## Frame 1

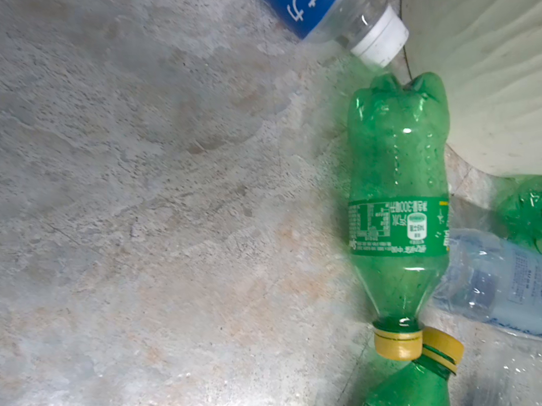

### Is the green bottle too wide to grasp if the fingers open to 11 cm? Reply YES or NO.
NO.

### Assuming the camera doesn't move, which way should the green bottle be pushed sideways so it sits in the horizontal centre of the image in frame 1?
Left.

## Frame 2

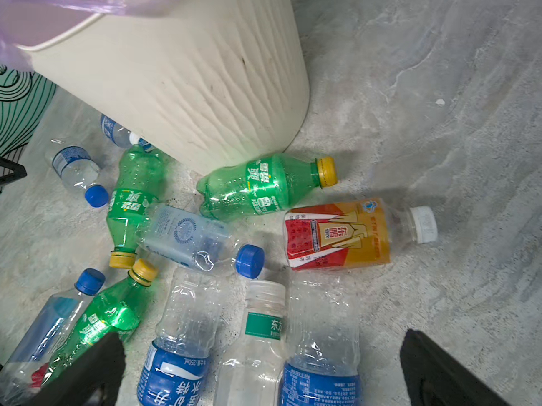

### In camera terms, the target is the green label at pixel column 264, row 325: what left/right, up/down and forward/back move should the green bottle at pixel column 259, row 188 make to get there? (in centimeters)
Right: 0.5 cm, then down: 12.2 cm, then back: 3.1 cm.

